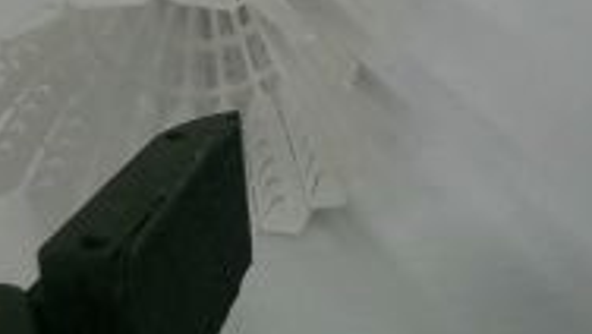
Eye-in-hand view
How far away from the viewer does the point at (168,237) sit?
7.5 centimetres
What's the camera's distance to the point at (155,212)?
7.3 centimetres
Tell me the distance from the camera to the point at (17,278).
14.8 centimetres
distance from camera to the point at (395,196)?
14.3 centimetres
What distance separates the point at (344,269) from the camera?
13.8 centimetres
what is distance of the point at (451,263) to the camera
13.4 centimetres
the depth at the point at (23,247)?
15.1 centimetres
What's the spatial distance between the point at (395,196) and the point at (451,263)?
1.8 centimetres
